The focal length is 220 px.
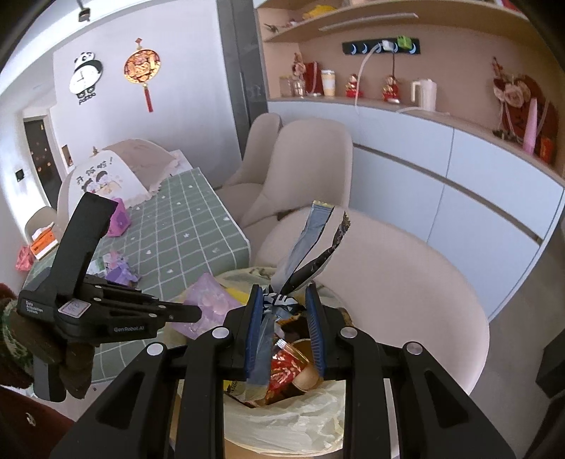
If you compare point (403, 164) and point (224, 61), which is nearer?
point (403, 164)

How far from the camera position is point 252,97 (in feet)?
4.985

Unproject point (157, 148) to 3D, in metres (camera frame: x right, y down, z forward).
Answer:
(-0.610, -0.434, 0.877)

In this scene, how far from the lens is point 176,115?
1.745 meters

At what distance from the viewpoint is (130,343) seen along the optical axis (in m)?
0.256

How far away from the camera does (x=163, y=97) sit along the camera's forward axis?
157.3cm

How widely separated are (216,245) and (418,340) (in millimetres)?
376

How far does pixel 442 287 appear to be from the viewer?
17.3 cm

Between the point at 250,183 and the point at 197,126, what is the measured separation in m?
1.142

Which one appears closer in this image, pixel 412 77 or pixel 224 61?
pixel 412 77

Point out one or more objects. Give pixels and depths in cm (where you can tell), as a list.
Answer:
- mesh food cover (106,176)
- lilac wrapper (208,307): 21.1 cm

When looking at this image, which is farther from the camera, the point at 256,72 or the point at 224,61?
the point at 224,61

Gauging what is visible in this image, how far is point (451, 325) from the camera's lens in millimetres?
156

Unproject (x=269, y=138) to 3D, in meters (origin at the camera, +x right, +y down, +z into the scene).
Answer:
(-0.071, -0.536, 1.100)

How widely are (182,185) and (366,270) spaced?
0.680 meters

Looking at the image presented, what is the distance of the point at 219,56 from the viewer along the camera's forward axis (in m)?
1.585

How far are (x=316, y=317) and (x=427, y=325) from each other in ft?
0.563

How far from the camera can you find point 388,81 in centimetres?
75.4
